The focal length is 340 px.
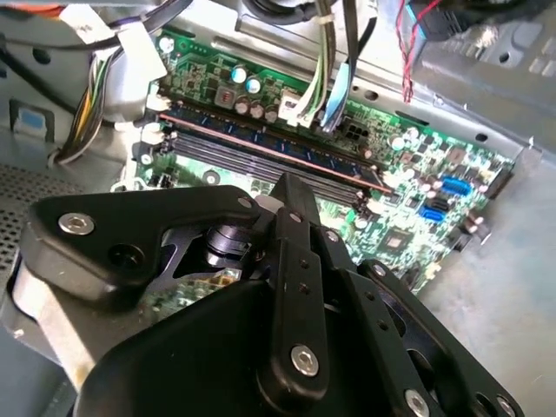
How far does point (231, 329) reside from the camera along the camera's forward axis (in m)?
0.071

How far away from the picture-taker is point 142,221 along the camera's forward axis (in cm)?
8.1

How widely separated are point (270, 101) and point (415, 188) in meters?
0.120

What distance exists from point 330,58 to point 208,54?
82 millimetres

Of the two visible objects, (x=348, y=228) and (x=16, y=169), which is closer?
(x=16, y=169)

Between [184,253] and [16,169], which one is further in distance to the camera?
[16,169]

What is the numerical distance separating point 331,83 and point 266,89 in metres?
0.038

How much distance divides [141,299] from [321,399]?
4.1 cm

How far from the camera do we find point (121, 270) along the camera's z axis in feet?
0.217

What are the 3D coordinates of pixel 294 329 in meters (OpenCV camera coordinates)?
(0.004, 0.024, 0.068)

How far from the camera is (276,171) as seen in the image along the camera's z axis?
0.748 ft

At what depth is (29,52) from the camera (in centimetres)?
20.1

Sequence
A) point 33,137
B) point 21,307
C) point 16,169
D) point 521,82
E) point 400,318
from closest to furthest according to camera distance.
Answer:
point 21,307 < point 400,318 < point 521,82 < point 16,169 < point 33,137

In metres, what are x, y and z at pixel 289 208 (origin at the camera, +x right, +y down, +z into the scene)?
(0.005, 0.000, 0.126)

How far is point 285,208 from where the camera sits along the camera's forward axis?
124 millimetres

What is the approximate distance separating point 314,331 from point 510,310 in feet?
0.670

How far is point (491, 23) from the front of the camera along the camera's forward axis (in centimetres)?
13.9

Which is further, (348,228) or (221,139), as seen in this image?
(348,228)

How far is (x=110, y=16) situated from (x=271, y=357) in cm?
18.6

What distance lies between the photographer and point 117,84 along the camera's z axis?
21.1 cm

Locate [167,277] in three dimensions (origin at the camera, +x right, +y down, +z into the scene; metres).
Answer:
(-0.030, 0.019, 0.094)

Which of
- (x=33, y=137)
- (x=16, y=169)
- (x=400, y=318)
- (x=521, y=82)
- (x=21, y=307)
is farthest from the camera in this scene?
(x=33, y=137)

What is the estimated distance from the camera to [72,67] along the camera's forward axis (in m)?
0.206
